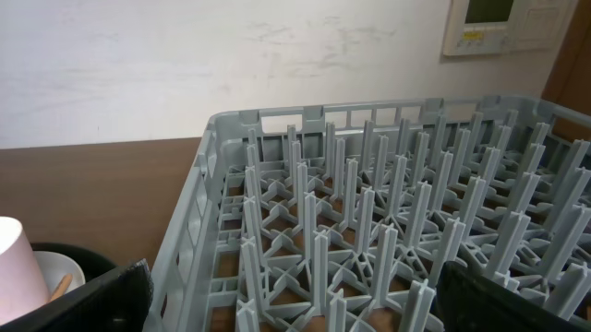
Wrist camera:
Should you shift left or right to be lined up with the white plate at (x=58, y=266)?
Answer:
Should be left.
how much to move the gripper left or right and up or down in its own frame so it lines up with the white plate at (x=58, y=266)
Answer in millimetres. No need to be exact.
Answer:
The gripper should go 224 mm left and 133 mm down.
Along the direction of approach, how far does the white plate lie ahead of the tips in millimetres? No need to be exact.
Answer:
Looks like 143 mm.
